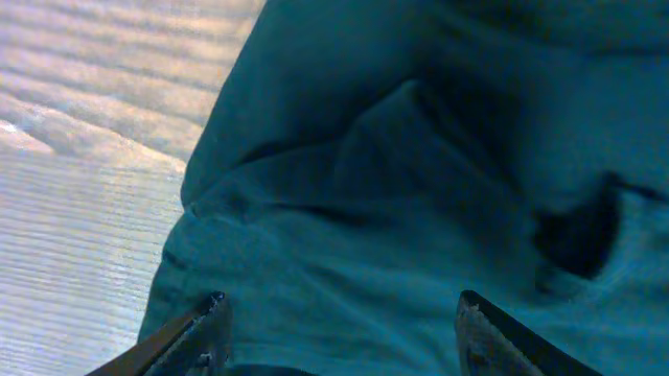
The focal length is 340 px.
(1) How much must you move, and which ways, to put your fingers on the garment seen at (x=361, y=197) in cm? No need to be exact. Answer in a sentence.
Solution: I can touch the garment with my fingertips by moving 1 cm to the right, 0 cm up and 6 cm forward.
